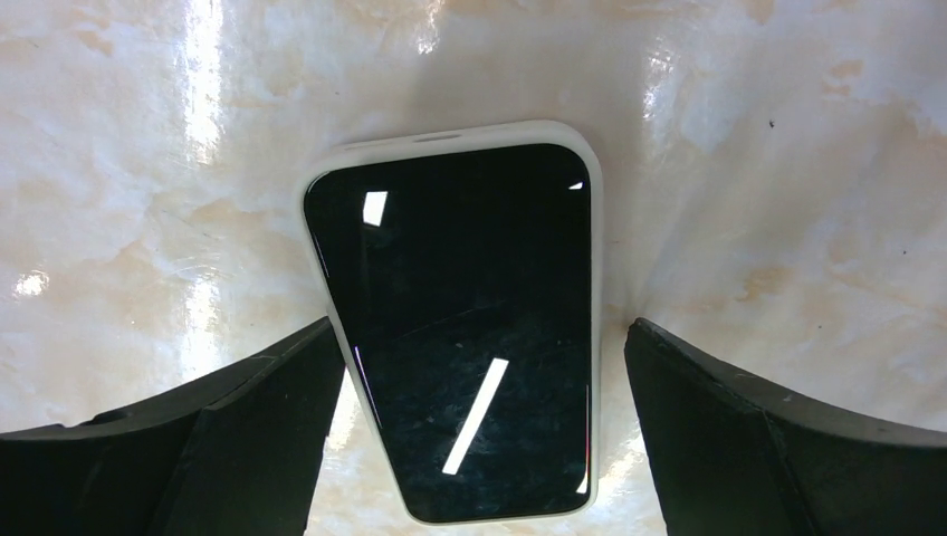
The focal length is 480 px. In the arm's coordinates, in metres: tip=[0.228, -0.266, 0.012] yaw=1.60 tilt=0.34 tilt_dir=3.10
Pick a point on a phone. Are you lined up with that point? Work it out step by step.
Phone: pixel (451, 217)
Where the gripper would land: (481, 330)
Gap right in the image ≈ -0.008 m
Gap up in the image ≈ 0.043 m
Image right, in the arm's axes = (cos(yaw), sin(yaw)) = (cos(1.60), sin(1.60)) = (-0.029, 1.000)
Image up, in the arm's axes = (-sin(yaw), cos(yaw)) = (-1.000, -0.029)
Move = gap right × image right + gap up × image up = -0.008 × (-0.029, 1.000) + 0.043 × (-1.000, -0.029) = (-0.043, -0.009) m
New position = tip + move = (0.228, -0.266) + (-0.043, -0.009) = (0.185, -0.275) m
Distance to move = √((-0.043)² + (-0.009)²) = 0.044 m
Lined up (within 0.02 m)? 0.044 ≥ 0.02, so no
